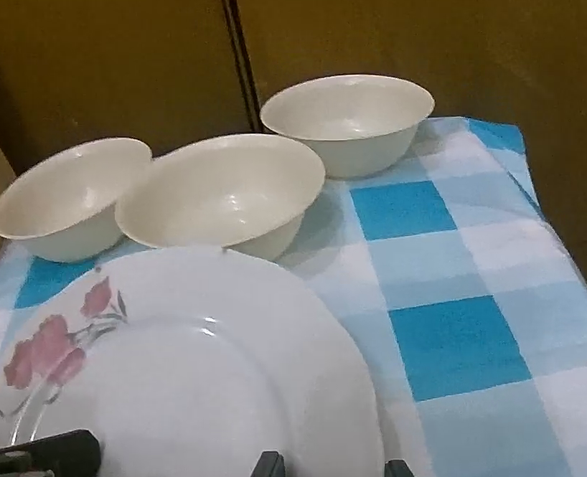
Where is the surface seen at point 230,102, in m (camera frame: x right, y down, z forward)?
(-0.051, -0.111, 0.424)

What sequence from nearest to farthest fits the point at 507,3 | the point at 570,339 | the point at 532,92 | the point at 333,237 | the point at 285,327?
1. the point at 285,327
2. the point at 570,339
3. the point at 333,237
4. the point at 507,3
5. the point at 532,92

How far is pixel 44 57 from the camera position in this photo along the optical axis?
0.383 m

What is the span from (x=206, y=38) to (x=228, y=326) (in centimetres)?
28.6

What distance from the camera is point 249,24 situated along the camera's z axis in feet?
1.259

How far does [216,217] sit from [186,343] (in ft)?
0.509

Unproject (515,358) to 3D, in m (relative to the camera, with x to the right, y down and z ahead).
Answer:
(0.101, 0.052, 0.225)

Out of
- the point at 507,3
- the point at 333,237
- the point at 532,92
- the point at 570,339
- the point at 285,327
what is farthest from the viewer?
the point at 532,92

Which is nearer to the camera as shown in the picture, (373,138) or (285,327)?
(285,327)

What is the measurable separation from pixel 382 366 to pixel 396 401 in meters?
0.020

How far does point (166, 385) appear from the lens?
17.6cm

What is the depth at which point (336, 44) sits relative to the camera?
397 millimetres

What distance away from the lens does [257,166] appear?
0.329 m

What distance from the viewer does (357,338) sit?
0.815ft

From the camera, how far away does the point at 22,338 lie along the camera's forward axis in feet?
0.693

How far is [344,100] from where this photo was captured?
0.399 meters

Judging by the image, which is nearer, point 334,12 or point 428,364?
point 428,364

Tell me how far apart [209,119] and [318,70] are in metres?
0.095

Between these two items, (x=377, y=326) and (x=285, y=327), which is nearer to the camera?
(x=285, y=327)

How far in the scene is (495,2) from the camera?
0.376 metres

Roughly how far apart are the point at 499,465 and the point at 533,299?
0.098m

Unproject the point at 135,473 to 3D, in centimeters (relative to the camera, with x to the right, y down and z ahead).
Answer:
(-5.3, 7.5, 15.9)

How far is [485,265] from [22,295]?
28.5 cm
